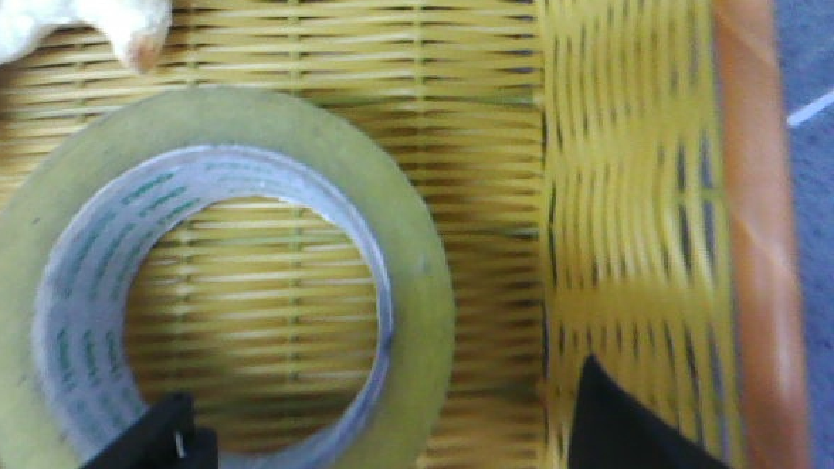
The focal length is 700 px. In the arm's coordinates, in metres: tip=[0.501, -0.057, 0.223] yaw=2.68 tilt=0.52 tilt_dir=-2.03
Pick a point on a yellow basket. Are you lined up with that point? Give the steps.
Yellow basket: at (532, 74)
Where the gripper would land: (393, 418)
Gap right in the image ~ 0.047 m
Gap up in the image ~ 0.101 m
Image right, in the arm's axes = (cos(yaw), sin(yaw)) = (cos(2.68), sin(2.68)) = (-0.895, 0.445)
Image up, in the arm's axes = (-sin(yaw), cos(yaw)) = (-0.445, -0.895)
Move = gap right * image right + gap up * image up = 0.047 * (-0.895, 0.445) + 0.101 * (-0.445, -0.895) = (-0.087, -0.069) m
Goal = tip + move = (0.501, -0.057) + (-0.087, -0.069) = (0.414, -0.126) m
Length of the move = sqrt((-0.087)**2 + (-0.069)**2) = 0.111 m
Lined up (within 0.02 m)? 0.111 >= 0.02, so no
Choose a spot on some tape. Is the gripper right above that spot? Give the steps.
Tape: at (54, 391)
Where the gripper would land: (393, 418)
Gap right in the image ~ -0.077 m
Gap up in the image ~ 0.009 m
Image right, in the arm's axes = (cos(yaw), sin(yaw)) = (cos(2.68), sin(2.68)) = (-0.895, 0.445)
Image up, in the arm's axes = (-sin(yaw), cos(yaw)) = (-0.445, -0.895)
Move = gap right * image right + gap up * image up = -0.077 * (-0.895, 0.445) + 0.009 * (-0.445, -0.895) = (0.065, -0.042) m
Goal = tip + move = (0.501, -0.057) + (0.065, -0.042) = (0.566, -0.099) m
Length of the move = sqrt(0.065**2 + (-0.042)**2) = 0.077 m
Lined up (within 0.02 m)? 0.077 >= 0.02, so no
